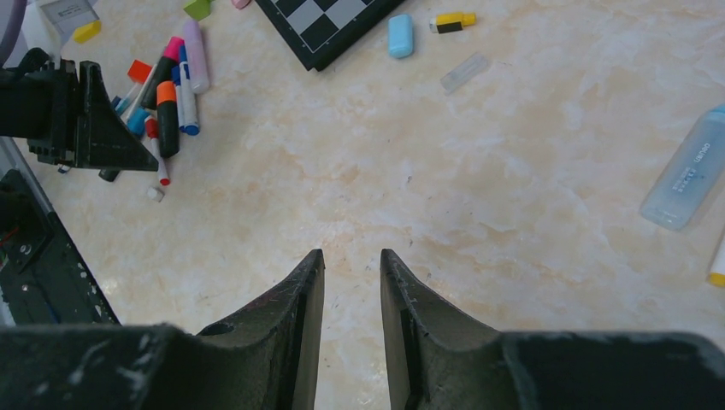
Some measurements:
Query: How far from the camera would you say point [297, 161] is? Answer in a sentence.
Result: That's 373 mm.
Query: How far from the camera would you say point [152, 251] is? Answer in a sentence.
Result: That's 416 mm.
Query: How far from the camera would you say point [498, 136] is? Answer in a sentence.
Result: That's 299 mm.
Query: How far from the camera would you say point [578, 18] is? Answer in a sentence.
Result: That's 302 mm.
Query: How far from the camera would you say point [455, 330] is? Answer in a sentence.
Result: That's 73 mm.
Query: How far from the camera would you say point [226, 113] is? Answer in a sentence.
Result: That's 437 mm.
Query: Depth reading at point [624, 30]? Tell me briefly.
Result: Somewhere near 285 mm.
